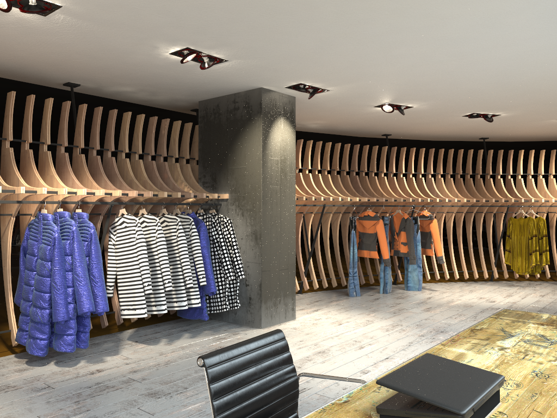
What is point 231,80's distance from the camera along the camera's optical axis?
529cm

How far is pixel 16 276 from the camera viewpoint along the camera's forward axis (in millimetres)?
10000

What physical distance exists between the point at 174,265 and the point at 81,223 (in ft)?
3.55

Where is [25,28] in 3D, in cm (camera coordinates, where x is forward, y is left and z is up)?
(377, 198, 135)

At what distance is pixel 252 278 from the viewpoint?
5619 mm

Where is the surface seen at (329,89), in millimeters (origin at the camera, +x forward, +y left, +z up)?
(5679, -605, 1308)

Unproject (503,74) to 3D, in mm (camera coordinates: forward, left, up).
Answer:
(5041, -2356, 1320)

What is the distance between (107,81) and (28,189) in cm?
158

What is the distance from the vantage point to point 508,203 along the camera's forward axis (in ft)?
29.4

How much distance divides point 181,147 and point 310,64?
246 cm

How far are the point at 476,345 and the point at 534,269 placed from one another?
24.0 ft

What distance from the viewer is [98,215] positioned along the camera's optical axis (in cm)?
534

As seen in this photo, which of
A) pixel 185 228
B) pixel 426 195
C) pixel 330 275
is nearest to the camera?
pixel 185 228

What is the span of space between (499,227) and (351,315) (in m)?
4.60

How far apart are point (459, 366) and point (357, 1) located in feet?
8.35

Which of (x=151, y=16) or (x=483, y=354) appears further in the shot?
(x=151, y=16)

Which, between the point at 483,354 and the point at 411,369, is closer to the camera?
the point at 411,369

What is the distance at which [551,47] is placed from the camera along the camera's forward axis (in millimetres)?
4199

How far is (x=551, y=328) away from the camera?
2.48 metres

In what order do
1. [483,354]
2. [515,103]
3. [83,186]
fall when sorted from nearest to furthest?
[483,354] → [83,186] → [515,103]

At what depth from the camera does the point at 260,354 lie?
1849 mm

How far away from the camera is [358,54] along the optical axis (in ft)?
14.5

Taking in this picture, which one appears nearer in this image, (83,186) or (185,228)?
(83,186)
